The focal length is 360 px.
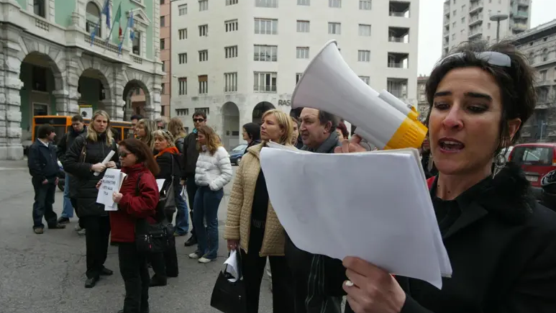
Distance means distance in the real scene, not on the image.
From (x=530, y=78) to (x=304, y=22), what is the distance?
127 ft

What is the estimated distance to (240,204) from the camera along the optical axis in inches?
121

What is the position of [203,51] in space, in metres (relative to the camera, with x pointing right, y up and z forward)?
(-8.09, 11.35, 39.33)

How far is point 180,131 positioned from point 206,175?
1885 mm

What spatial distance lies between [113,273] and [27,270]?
104 cm

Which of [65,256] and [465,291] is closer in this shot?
[465,291]

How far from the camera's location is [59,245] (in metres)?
5.49

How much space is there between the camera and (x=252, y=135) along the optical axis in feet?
17.3

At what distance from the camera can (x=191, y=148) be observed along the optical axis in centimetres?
570

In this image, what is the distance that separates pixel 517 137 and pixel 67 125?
16.7m

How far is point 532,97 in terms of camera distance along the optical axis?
1140 mm

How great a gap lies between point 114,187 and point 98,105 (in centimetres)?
2950

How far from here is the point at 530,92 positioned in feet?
3.71

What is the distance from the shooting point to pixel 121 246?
3.34m

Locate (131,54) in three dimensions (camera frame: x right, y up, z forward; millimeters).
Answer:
(-10915, 7631, 27251)

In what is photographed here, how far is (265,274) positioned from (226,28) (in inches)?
1443

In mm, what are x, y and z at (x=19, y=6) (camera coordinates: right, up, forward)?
(-12954, 7482, 18318)

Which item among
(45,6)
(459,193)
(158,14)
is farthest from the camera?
(158,14)

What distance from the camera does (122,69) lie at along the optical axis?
86.4 ft

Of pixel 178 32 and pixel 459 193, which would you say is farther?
pixel 178 32

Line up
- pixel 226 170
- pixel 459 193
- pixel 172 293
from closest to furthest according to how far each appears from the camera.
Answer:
1. pixel 459 193
2. pixel 172 293
3. pixel 226 170

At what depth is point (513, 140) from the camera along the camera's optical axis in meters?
1.18

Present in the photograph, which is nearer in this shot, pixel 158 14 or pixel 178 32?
pixel 158 14
